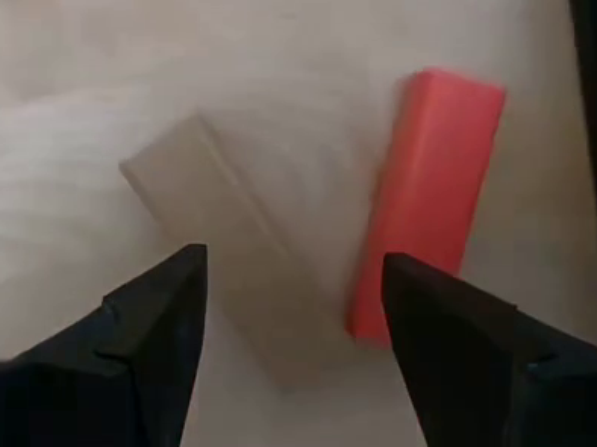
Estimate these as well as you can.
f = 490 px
Suppose the red block seen at column 428, row 205 gets flicked horizontally so it crosses the whole picture before leaving. Does it go right or left?
left

To slide the tan block seen at column 234, row 265 horizontally in the image until it touches the red block seen at column 428, row 205, which way does the tan block seen at column 234, row 265 move, left or right?
right

